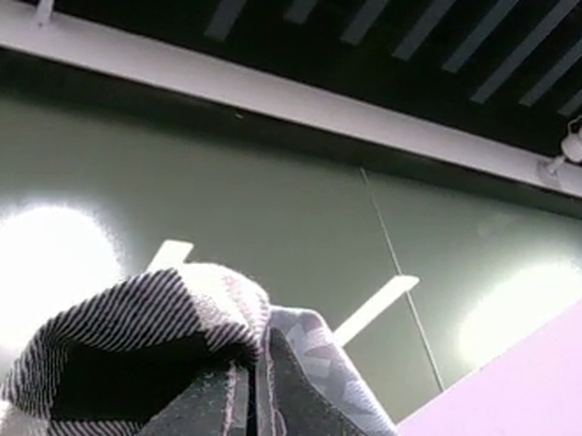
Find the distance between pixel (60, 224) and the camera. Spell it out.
Ninety-one centimetres
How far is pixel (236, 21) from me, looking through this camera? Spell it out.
One hundred fifteen centimetres
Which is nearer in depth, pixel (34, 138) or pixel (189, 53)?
Pixel (34, 138)
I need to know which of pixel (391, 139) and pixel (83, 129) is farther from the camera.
Pixel (391, 139)
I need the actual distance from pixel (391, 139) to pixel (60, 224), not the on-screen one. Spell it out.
Sixty-five centimetres
